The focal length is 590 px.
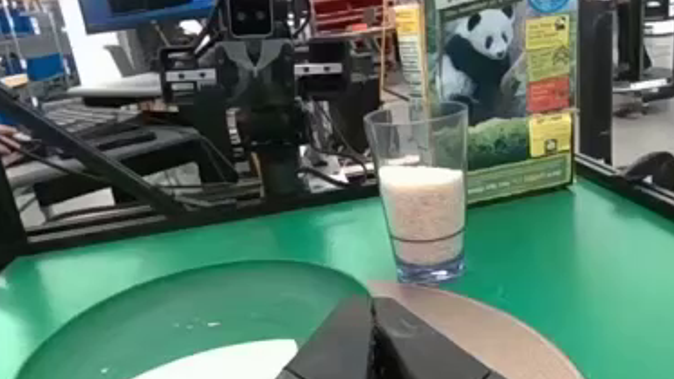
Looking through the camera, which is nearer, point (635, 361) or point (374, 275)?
point (635, 361)

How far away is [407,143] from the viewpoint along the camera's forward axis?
1.594 feet

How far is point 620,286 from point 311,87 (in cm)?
33.5

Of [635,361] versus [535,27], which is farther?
[535,27]

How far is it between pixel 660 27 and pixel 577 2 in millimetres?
4861

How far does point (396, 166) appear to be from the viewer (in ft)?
1.627

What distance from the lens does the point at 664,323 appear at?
41.3 cm

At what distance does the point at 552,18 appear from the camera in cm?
61.9

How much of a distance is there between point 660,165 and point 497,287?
29.5cm

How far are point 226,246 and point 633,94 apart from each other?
4.599 metres

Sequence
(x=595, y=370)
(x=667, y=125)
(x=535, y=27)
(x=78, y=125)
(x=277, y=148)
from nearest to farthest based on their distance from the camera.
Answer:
(x=595, y=370), (x=535, y=27), (x=277, y=148), (x=78, y=125), (x=667, y=125)

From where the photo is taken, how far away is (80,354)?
0.428 metres

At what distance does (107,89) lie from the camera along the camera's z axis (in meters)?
1.409

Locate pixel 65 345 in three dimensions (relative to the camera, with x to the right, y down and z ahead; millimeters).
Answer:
(-205, 118, 429)

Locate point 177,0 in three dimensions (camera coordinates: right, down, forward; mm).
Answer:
(-349, -412, 1296)

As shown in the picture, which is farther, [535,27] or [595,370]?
[535,27]

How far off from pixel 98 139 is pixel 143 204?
0.319 metres

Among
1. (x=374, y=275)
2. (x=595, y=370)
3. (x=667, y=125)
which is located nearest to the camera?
(x=595, y=370)

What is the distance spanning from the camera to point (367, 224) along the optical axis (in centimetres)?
68.2

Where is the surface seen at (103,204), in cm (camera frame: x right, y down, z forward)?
(-35.4, 2.4, 87.8)

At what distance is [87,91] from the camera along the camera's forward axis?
57.73 inches

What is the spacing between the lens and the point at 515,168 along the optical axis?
676 millimetres

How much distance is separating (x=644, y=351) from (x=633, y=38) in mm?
4879
